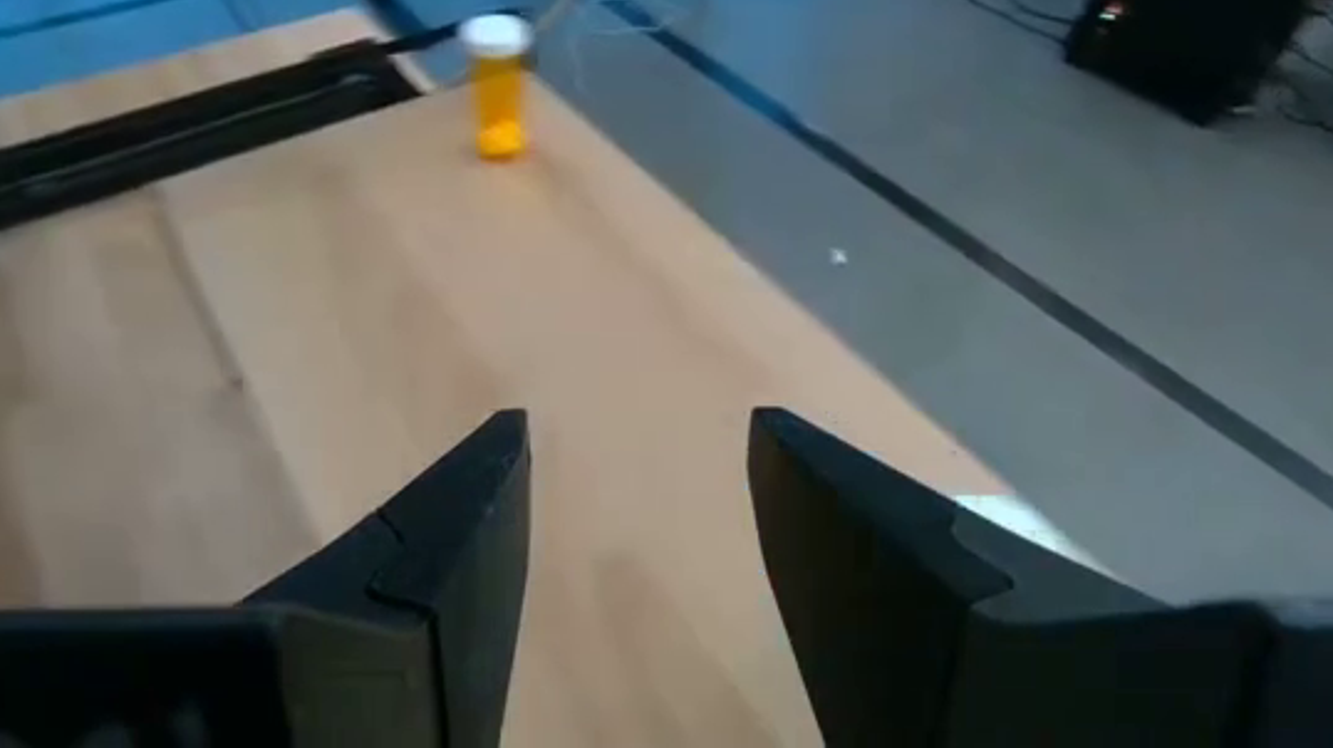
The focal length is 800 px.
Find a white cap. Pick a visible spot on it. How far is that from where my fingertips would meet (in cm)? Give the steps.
Where the fingertips would meet: pixel (654, 442), depth ≈ 10.9 cm
White cap: pixel (496, 33), depth ≈ 34.1 cm
Ahead = object depth − fingertip depth = 34.1 − 10.9 = 23.2 cm
Right of the fingertips ≈ -4.5 cm
Down from the fingertips ≈ -13.5 cm
Straight-line distance = √(ahead² + right² + down²) = √(23.2² + (-4.5)² + (-13.5)²) = 27.2 cm
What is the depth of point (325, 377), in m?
0.285
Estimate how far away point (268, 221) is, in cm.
34.3
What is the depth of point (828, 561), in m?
0.080
